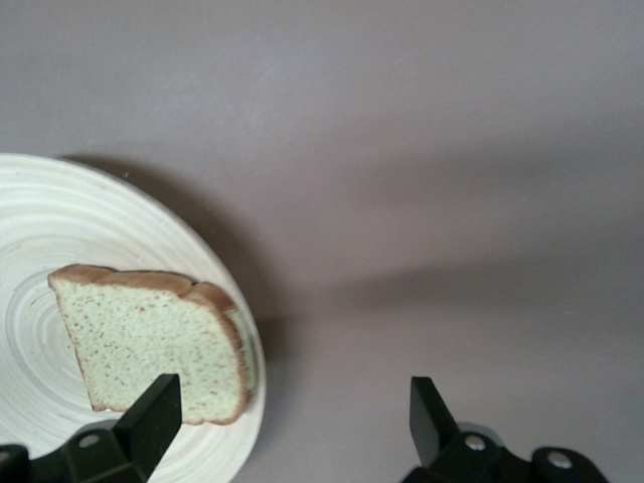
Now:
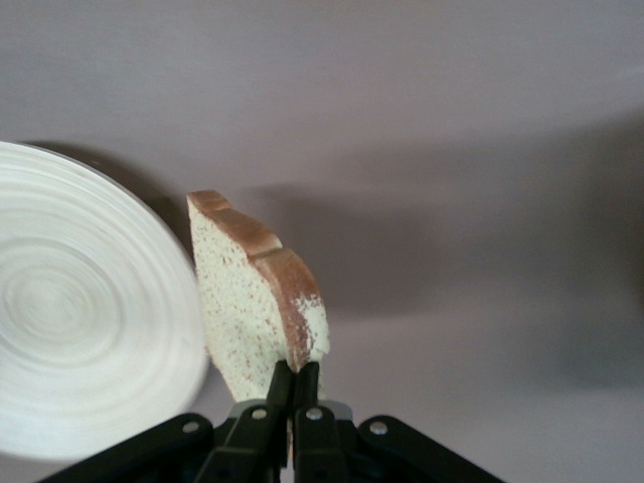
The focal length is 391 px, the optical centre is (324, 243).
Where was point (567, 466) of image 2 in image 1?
out of view
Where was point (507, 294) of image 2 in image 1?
out of view
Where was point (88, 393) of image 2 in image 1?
hidden
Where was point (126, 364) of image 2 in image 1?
hidden
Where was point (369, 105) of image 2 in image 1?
[459, 65]
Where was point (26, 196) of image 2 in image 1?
[51, 219]
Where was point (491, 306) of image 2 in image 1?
out of view
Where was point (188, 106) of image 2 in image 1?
[227, 94]
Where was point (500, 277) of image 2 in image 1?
out of view
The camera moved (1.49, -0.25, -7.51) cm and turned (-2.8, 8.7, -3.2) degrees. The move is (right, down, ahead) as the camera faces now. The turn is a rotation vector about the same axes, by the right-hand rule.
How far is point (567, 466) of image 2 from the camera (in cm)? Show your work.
Match in image 1: out of view, so can't triangulate
Estimated depth ≈ 43.6 cm
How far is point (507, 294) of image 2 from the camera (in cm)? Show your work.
Match in image 1: out of view, so can't triangulate
Estimated depth ≈ 36.3 cm
